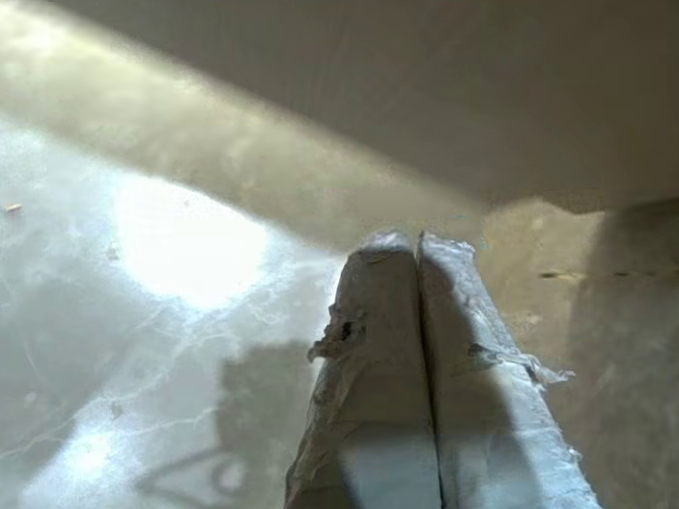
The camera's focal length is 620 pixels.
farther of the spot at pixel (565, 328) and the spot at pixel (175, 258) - the spot at pixel (175, 258)
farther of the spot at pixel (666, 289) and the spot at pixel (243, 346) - the spot at pixel (243, 346)
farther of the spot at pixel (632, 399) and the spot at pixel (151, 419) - the spot at pixel (151, 419)
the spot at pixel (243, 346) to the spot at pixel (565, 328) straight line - 30.3cm
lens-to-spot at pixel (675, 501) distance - 26.1cm
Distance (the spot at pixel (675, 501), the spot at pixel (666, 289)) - 11.1cm
